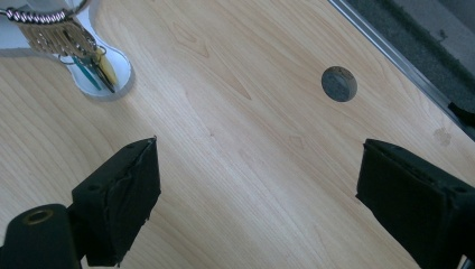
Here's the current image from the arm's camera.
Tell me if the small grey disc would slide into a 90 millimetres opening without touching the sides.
Yes
